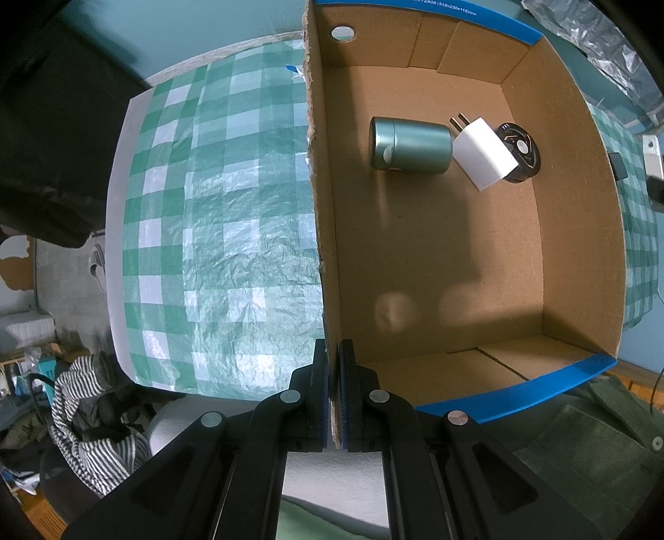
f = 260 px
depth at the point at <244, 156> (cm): 21.0
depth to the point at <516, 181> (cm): 19.2
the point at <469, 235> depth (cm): 20.2
